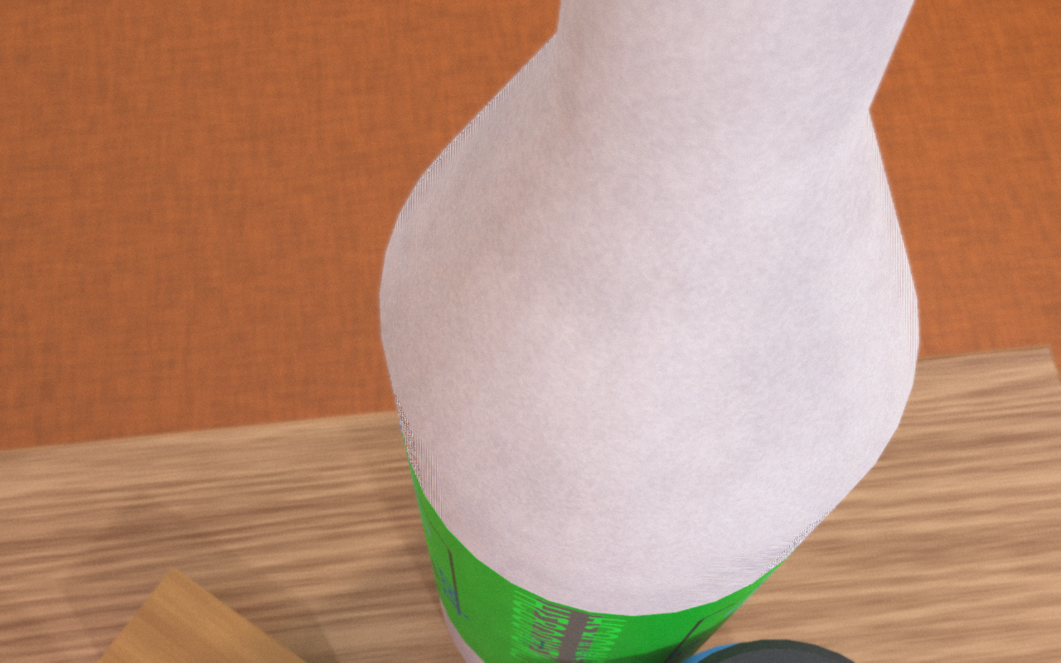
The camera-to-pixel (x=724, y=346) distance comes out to 5.1 inches.
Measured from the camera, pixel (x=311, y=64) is 57.6 inches away.
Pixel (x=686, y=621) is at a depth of 8.0 inches.
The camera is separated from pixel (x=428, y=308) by 6.0 inches.
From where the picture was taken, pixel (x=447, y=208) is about 5.8 inches away.
